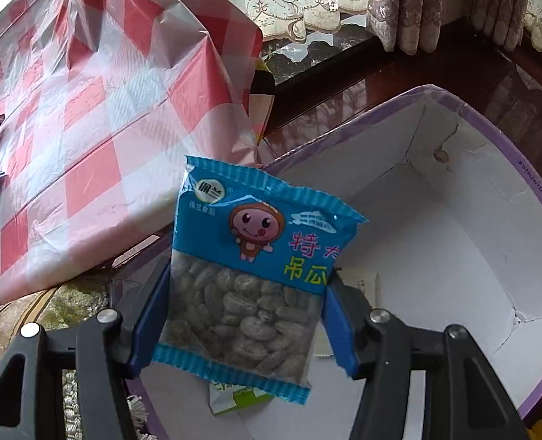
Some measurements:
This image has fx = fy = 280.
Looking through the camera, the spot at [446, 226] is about 10 inches away.
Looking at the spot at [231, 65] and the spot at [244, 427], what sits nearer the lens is the spot at [244, 427].
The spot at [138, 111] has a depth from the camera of 8 inches.
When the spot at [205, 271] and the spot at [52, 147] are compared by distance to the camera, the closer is the spot at [205, 271].
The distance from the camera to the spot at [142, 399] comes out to 6 inches.
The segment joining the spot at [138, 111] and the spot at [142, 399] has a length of 8 inches.
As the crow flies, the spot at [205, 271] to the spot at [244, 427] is 8 inches.
